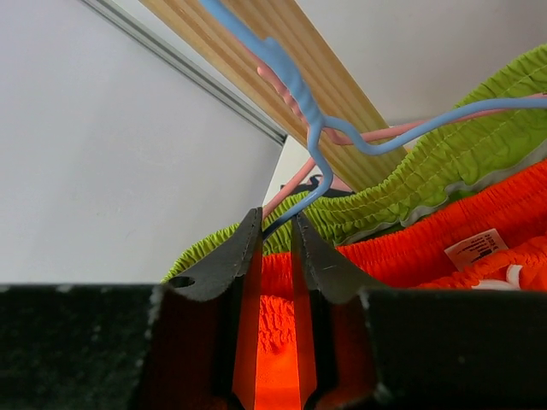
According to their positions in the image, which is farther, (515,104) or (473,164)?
(473,164)

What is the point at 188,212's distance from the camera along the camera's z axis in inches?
32.01

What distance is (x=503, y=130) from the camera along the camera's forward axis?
0.172 meters

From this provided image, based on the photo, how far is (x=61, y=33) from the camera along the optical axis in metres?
0.626

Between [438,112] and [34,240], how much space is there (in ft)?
2.503

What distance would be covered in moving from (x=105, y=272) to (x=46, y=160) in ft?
0.816

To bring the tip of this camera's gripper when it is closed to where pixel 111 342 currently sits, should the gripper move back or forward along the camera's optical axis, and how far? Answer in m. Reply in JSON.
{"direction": "back", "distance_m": 0.117}

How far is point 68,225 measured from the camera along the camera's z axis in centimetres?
64.8

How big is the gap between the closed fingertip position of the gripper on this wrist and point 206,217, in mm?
719

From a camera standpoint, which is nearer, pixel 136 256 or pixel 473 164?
pixel 473 164

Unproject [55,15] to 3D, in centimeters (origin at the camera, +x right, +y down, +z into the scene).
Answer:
(-41.4, -35.6, 61.5)

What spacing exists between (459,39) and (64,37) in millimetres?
680

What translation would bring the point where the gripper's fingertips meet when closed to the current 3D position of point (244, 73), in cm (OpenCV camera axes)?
(-1.5, -8.3, 1.4)

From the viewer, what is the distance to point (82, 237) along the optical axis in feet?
2.180

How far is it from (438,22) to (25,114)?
0.684 m

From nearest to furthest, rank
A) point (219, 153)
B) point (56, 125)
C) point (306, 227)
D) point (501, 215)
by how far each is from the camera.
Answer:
1. point (306, 227)
2. point (501, 215)
3. point (56, 125)
4. point (219, 153)

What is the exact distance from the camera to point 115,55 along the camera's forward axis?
68.9cm

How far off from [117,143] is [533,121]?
2.350 feet

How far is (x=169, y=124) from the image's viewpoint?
0.772 m

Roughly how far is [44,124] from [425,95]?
68.0cm

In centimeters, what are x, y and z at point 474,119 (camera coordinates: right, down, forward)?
(10.2, -4.5, 17.0)

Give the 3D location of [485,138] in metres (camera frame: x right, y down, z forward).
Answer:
(0.111, -0.036, 0.176)

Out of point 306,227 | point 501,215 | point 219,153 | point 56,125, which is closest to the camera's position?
point 306,227

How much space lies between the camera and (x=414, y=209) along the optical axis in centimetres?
20.8

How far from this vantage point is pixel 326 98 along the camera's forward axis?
0.199 m

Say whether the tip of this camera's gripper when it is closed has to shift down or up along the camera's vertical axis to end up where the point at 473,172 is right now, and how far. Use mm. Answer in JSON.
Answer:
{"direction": "up", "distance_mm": 36}
